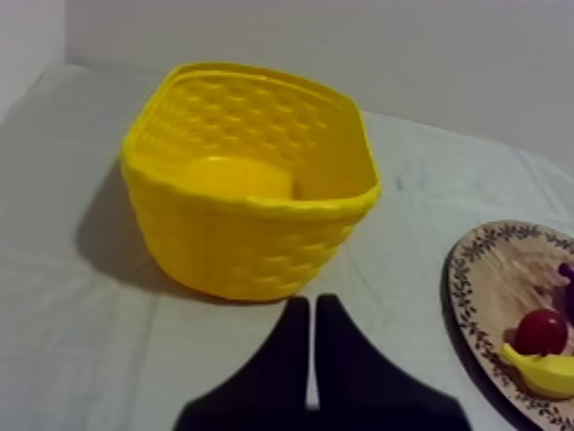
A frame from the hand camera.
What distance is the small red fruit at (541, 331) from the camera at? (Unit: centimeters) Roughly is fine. 33
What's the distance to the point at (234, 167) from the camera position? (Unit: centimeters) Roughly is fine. 50
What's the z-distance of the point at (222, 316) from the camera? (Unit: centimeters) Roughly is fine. 34
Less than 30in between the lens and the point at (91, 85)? yes
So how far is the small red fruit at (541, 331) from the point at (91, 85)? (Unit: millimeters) 651
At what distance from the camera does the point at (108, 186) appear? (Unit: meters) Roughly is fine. 0.43
